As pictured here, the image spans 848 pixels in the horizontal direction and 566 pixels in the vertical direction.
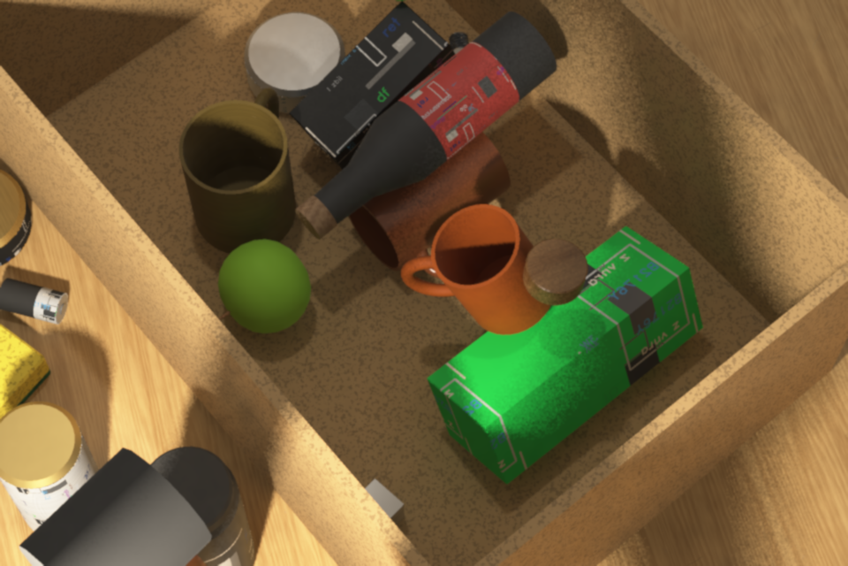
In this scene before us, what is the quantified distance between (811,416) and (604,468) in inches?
12.36

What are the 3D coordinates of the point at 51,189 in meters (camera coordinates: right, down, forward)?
(-0.286, -0.072, 1.410)

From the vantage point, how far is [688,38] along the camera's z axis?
159.3 centimetres

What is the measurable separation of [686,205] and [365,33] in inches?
12.99

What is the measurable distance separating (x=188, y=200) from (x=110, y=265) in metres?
0.140

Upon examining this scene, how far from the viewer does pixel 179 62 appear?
1.580 m

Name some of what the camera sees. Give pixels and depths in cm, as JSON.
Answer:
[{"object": "battery", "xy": [33, 301], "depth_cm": 145.6}]

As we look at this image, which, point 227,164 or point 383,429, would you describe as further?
point 227,164

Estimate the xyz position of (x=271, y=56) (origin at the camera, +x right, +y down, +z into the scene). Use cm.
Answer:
(-12.8, -19.0, 154.1)

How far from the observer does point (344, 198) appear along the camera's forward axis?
1400mm

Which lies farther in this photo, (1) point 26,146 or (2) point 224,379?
(1) point 26,146

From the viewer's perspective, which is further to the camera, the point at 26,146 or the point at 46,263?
the point at 46,263

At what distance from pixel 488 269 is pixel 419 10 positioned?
299 mm

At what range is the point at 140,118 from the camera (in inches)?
61.24

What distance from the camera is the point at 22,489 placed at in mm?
1292

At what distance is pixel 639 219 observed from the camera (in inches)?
59.49

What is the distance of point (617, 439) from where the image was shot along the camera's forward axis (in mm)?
1426

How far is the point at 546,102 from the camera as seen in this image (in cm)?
156.1
